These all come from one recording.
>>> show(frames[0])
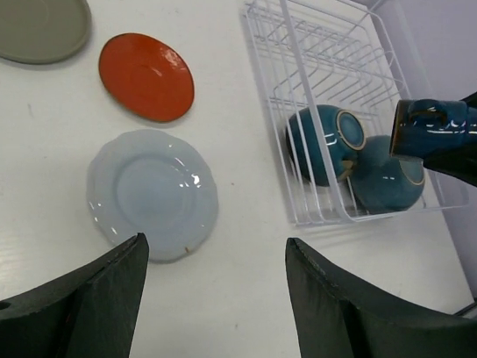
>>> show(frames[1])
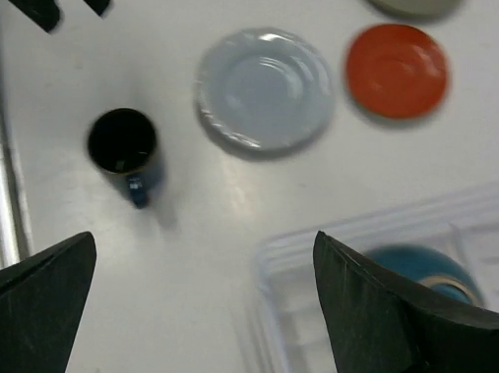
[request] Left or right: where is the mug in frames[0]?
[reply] right
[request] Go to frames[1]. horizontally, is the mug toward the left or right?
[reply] left
